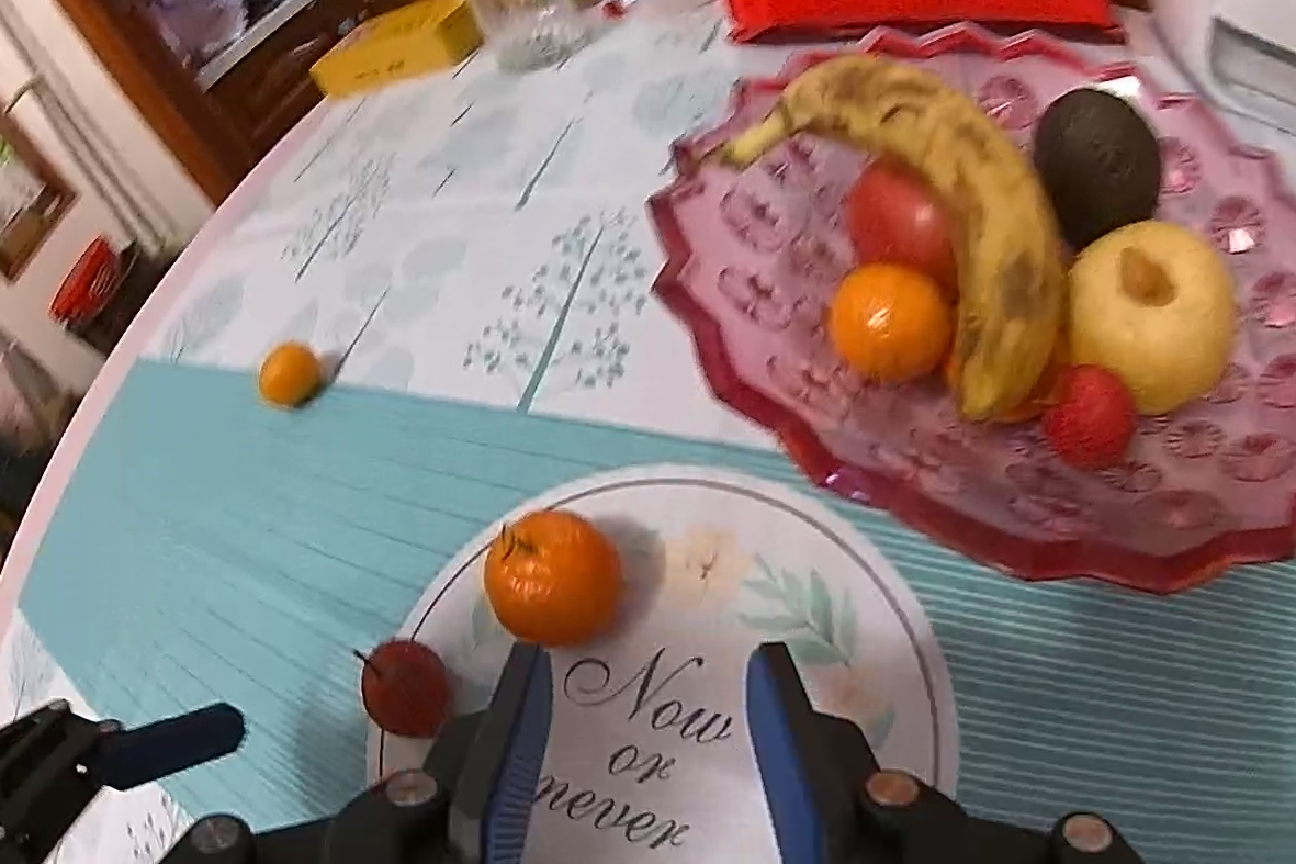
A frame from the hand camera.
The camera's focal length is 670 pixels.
[request] Before I pick it up, is the tangerine seen at (x=550, y=570) wider than 6cm?
a. No
b. Yes
[reply] a
[request] How far is the tangerine seen at (x=550, y=570) located from the yellow apple seen at (x=1153, y=296)?
a. 31cm
b. 22cm
[reply] b
[request] distance camera the dark avocado
a. 29cm
b. 11cm
c. 18cm
d. 7cm
[reply] c
